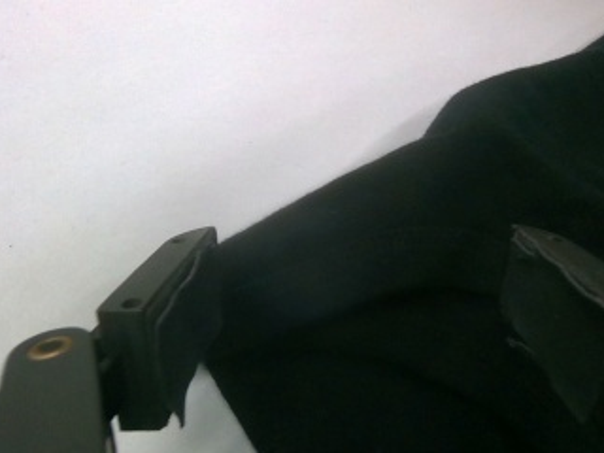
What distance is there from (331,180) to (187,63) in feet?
0.328

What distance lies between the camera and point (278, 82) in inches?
7.72

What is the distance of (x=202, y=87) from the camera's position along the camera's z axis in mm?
193

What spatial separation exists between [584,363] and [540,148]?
12.1cm

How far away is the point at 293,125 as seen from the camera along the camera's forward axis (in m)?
0.180

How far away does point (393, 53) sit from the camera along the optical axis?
0.211 meters

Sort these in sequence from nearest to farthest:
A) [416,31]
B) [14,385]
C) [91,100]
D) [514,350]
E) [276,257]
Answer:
[14,385]
[514,350]
[276,257]
[91,100]
[416,31]

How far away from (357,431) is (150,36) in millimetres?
210

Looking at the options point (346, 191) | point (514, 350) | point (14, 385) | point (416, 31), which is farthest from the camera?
point (416, 31)

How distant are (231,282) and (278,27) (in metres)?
0.159

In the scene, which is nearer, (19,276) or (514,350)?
(514,350)

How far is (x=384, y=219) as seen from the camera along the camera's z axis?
143 millimetres

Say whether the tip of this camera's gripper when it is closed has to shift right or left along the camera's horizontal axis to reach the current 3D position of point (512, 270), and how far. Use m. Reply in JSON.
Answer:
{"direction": "right", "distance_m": 0.034}

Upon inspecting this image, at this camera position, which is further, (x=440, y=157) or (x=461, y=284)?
(x=440, y=157)

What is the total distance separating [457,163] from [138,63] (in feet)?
0.516

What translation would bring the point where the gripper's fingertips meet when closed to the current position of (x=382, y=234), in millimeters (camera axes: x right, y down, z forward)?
(12, -4, 26)

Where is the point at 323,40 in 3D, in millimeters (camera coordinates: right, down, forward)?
(12, -98, 216)

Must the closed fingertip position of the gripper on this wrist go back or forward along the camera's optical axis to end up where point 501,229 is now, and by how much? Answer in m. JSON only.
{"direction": "forward", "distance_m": 0.031}

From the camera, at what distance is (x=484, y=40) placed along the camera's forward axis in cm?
21.9

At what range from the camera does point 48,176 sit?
16.2 cm

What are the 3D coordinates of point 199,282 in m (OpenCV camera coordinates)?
(-0.021, 0.012, 0.086)

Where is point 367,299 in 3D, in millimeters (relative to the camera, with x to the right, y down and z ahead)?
(19, 21, 120)

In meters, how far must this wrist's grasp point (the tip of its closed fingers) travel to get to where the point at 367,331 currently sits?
0.022

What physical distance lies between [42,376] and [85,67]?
184 mm

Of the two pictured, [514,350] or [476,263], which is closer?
[514,350]

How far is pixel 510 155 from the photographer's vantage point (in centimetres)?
15.9

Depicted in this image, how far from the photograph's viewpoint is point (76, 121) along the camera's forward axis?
18.0cm
